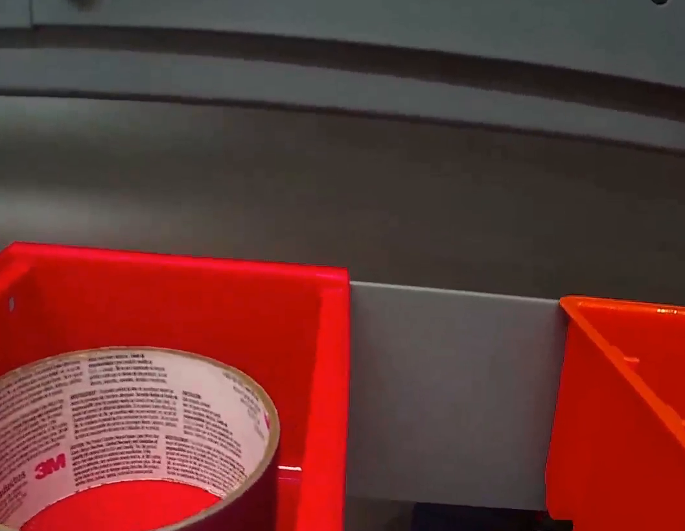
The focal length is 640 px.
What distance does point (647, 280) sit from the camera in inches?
13.66

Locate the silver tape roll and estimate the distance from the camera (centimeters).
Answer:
(111,455), 18.0 centimeters

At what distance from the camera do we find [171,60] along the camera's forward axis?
0.668 feet

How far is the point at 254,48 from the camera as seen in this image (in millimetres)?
202

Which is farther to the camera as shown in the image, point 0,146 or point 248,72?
point 0,146

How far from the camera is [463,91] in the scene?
8.11 inches

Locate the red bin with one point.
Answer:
(308, 419)

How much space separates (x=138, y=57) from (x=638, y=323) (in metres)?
0.18

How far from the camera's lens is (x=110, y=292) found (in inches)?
7.47

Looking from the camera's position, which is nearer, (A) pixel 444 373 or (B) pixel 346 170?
(A) pixel 444 373

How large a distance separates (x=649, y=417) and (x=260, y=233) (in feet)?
0.80

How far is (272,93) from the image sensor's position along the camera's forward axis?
20.7 cm

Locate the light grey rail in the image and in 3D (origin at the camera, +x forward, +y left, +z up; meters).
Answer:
(452, 393), at (0.202, -0.036, -0.040)

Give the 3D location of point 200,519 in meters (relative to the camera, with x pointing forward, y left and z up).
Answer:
(0.118, 0.028, -0.049)

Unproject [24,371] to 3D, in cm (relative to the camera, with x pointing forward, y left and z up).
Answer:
(16.5, 8.7, -2.7)

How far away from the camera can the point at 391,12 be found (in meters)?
0.20

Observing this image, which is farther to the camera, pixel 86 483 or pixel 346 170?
pixel 346 170

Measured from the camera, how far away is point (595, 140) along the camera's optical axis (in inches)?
8.32

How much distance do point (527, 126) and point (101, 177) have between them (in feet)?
0.73

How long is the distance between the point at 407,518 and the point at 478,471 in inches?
4.68
